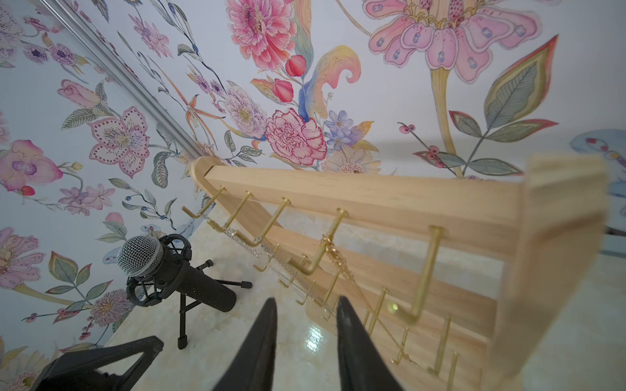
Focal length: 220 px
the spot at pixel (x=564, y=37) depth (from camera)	17 cm
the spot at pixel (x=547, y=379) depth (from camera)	20 cm
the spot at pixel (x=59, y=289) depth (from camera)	53 cm
